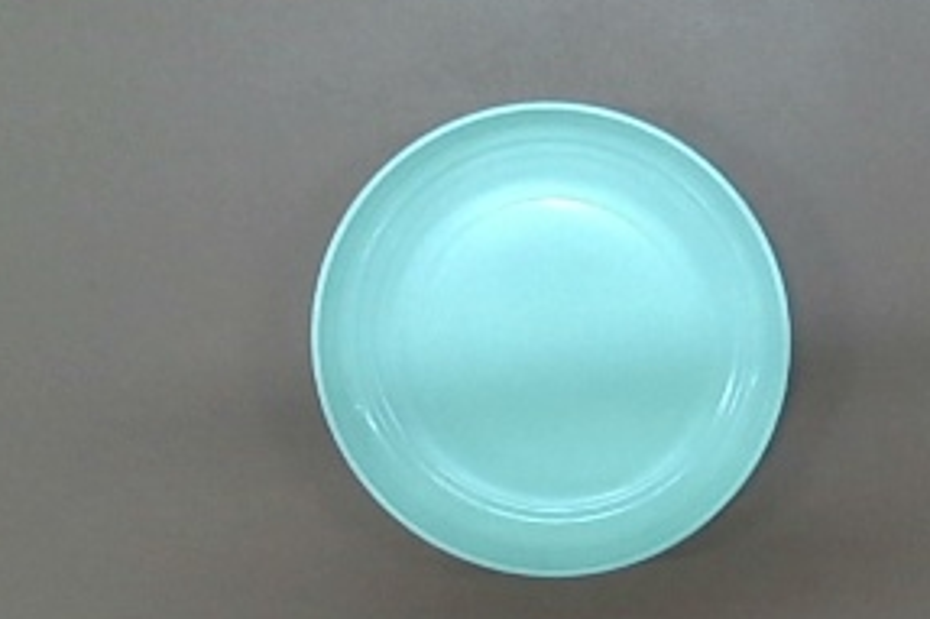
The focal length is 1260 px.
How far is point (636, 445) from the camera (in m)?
0.544
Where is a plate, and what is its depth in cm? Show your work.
Location: (549, 303)
Endpoints: (312, 340), (789, 340)
Size in the image = 789 − 312 = 477 px
Real size ≈ 19.8 cm
Depth = focal length × real size ÷ size in the image = 1260 × 19.8 ÷ 477 = 52.3 cm
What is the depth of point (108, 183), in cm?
53.5
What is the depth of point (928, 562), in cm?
56.0
